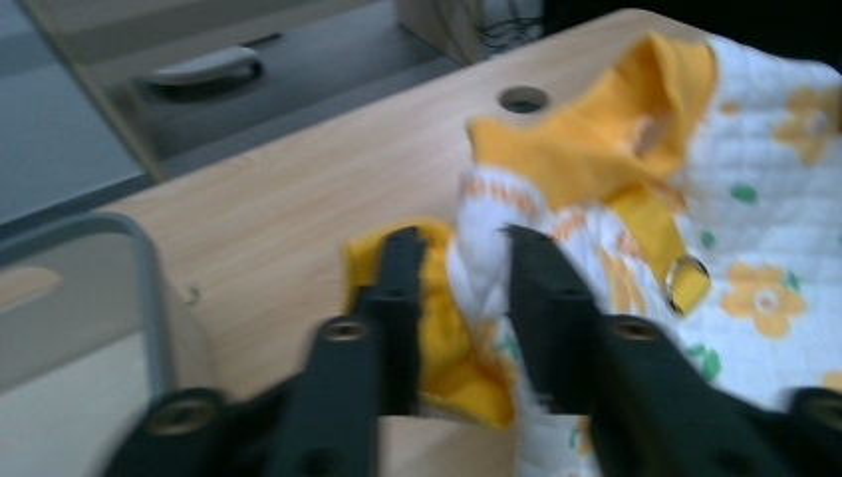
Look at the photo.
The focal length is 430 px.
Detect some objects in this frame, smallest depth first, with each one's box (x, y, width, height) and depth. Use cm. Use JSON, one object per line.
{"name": "yellow cloth", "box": [346, 36, 369, 391], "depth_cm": 17.1}
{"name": "clear plastic bin", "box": [0, 213, 212, 264], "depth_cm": 25.6}

